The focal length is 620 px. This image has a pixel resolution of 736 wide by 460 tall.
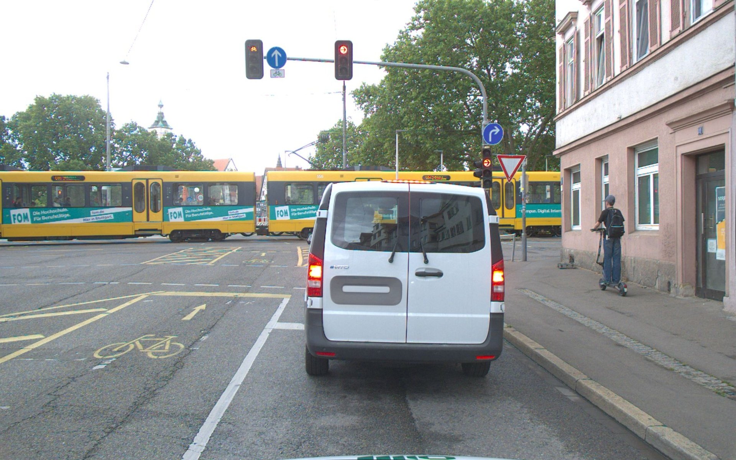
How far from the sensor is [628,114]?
46.2 feet

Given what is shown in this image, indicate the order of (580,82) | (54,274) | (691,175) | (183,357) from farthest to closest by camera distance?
1. (580,82)
2. (54,274)
3. (691,175)
4. (183,357)

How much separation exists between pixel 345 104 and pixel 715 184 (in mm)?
36230

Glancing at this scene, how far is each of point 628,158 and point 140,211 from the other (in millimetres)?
23910

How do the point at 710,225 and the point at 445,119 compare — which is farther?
the point at 445,119

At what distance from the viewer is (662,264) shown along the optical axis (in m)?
12.4

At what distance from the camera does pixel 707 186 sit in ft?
36.5

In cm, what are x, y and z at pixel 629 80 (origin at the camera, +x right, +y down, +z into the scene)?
(576, -314, 1395)

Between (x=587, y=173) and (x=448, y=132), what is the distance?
86.1 feet

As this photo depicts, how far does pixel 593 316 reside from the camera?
968 centimetres

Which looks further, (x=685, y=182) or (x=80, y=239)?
(x=80, y=239)

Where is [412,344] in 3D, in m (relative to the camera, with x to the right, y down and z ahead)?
(0.33, 0.98, 5.41)

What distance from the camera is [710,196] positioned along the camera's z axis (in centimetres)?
1145

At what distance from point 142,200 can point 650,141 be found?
84.9 ft

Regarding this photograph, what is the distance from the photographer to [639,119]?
1332 cm

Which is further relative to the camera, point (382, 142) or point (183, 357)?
point (382, 142)

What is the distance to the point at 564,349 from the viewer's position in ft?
23.3

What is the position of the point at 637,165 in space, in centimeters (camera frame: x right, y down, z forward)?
(599, -131, 1406)

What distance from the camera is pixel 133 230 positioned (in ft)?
101

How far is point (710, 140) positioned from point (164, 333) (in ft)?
30.2

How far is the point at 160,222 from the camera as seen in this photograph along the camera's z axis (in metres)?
30.7

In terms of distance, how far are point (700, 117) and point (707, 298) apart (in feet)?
10.1

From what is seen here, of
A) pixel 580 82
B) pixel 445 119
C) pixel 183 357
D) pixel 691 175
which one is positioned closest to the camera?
pixel 183 357
